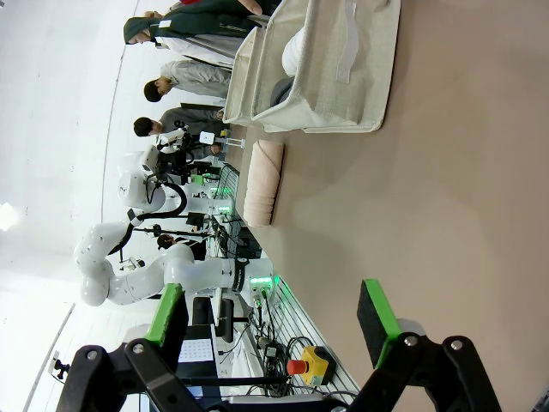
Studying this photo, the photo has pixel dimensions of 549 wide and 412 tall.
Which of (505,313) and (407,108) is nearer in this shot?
(505,313)

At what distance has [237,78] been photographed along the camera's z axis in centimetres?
86.2

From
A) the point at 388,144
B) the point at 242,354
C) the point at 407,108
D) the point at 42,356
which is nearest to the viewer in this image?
the point at 407,108

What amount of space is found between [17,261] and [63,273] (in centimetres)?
91.8

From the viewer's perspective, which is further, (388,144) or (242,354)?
(242,354)

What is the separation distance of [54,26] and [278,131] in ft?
17.798

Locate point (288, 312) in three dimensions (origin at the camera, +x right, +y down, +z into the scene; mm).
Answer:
(44, 330, 987)

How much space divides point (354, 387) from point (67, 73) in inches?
214.52

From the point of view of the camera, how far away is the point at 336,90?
1.187 feet

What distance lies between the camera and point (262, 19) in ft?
6.473

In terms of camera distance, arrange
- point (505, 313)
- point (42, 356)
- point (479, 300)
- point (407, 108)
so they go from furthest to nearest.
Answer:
1. point (42, 356)
2. point (407, 108)
3. point (479, 300)
4. point (505, 313)

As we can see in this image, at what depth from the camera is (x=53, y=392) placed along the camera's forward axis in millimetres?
2095

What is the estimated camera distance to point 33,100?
3.645 meters

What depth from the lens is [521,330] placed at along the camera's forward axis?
0.170 m

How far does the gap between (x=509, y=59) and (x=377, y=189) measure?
0.758 feet

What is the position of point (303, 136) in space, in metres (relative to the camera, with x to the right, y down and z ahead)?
(0.059, -0.158, 0.642)

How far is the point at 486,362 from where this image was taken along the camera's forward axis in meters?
0.194

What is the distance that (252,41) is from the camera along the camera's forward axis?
69.5cm

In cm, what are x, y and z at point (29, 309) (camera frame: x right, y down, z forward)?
(-326.9, 129.9, 304.7)

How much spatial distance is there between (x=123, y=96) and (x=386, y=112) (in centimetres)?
509.2

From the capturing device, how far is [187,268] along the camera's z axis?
1.032m

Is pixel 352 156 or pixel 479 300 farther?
pixel 352 156

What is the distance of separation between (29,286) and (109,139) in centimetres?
263.4
